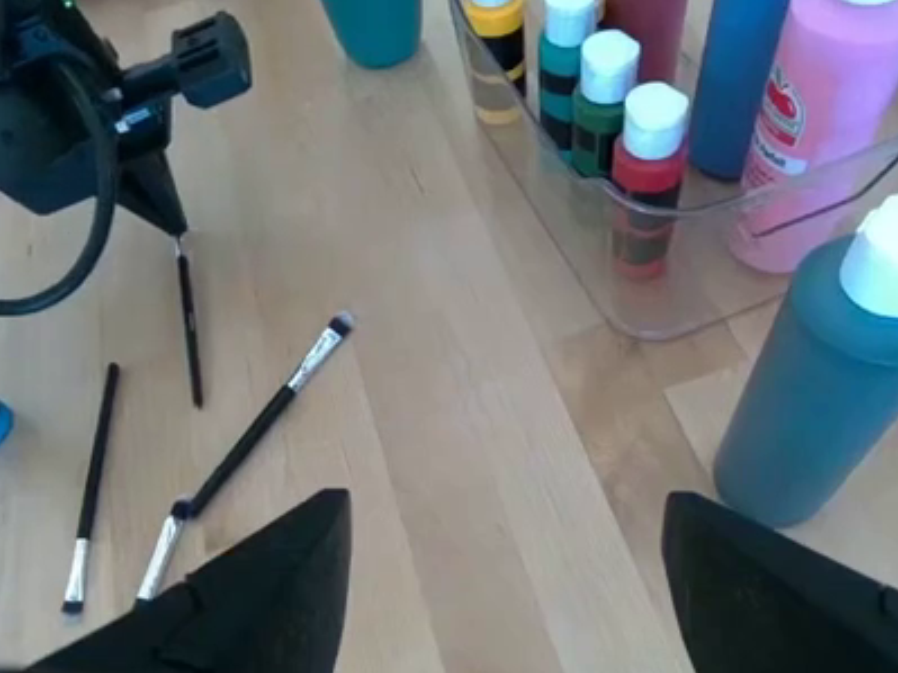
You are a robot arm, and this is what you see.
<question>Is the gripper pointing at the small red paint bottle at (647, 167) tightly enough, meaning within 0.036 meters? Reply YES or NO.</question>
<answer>NO</answer>
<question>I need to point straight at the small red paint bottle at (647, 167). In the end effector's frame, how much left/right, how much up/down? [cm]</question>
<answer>8.0 centimeters right / 3.7 centimeters up</answer>
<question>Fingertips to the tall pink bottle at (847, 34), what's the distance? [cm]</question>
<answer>26.3 centimeters</answer>
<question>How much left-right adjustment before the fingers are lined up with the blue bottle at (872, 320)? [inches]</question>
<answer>4.3 inches right</answer>
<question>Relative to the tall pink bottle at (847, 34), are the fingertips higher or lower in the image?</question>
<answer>lower</answer>
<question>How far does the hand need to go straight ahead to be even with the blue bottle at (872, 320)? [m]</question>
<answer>0.106 meters</answer>
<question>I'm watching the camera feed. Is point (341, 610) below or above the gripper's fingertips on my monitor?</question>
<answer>below</answer>
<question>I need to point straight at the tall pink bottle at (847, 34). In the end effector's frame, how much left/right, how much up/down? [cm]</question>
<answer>13.9 centimeters right / 8.7 centimeters up</answer>
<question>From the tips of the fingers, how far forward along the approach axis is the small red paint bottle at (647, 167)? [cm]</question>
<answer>25.3 centimeters</answer>
